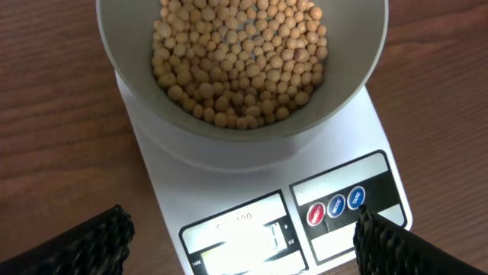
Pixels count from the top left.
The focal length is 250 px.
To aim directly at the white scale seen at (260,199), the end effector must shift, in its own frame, down.
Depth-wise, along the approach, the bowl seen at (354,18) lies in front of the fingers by 6.4cm.
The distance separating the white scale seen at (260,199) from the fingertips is 6.0cm.
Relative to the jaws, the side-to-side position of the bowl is 5.4cm to the right.
